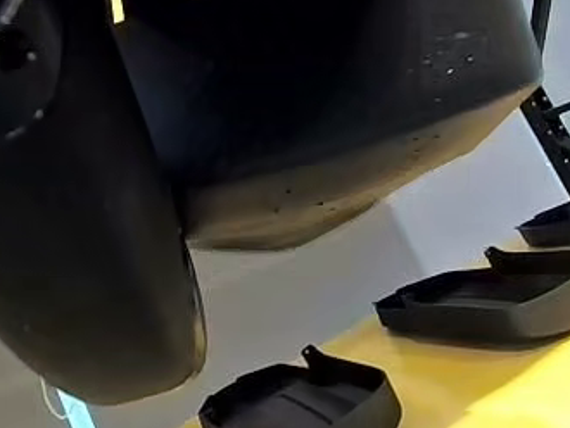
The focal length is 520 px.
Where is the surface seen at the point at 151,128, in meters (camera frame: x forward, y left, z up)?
(0.068, 0.018, 0.012)

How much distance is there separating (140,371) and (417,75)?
58 mm

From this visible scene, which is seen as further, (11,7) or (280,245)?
(280,245)

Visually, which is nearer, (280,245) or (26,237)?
(26,237)

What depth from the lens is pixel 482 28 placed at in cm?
7.7

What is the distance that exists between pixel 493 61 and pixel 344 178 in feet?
0.086

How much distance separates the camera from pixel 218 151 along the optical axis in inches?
2.66

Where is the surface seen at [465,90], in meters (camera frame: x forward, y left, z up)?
(0.075, -0.024, 0.017)

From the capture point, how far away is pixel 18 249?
0.058m

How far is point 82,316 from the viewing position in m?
0.068

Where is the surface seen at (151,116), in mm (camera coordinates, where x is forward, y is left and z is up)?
(68, 18, 13)

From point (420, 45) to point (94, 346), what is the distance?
61 millimetres

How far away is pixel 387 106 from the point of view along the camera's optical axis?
0.072 meters

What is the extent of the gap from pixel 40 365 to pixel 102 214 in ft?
0.097

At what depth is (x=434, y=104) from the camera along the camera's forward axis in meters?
0.074

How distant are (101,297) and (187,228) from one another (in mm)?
15

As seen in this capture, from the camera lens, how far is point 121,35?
6.8 centimetres

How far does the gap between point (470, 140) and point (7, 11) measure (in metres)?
0.065

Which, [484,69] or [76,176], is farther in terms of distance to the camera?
[484,69]

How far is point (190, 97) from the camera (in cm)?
6.8

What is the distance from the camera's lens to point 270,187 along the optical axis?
0.070 m
